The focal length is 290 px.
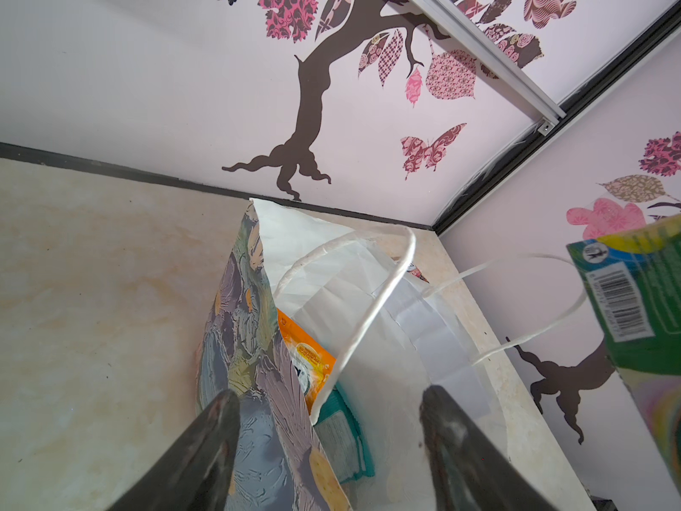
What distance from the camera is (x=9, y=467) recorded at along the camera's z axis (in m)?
0.243

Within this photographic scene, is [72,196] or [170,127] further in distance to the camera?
[170,127]

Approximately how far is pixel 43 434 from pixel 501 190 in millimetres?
1020

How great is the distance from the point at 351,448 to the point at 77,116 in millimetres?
555

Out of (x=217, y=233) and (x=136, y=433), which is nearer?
(x=136, y=433)

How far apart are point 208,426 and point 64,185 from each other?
497 mm

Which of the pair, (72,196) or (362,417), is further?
(72,196)

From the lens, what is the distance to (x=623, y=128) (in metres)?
0.664

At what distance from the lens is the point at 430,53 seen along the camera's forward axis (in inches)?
20.63

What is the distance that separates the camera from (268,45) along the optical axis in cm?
42.1

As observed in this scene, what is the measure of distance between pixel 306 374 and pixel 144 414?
0.676 ft

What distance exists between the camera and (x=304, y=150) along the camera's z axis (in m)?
0.596

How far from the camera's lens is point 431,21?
18.73 inches

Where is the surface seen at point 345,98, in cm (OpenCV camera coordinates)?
(0.8, -28.2, 53.8)

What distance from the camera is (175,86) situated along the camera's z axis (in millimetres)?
415

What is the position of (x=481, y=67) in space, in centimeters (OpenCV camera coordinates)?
(28.8, -36.1, 58.2)

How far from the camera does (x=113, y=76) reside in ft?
1.236

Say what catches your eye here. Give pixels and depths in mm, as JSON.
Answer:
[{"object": "teal packet", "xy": [342, 425], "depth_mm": 318}, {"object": "orange packet", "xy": [310, 357], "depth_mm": 261}]
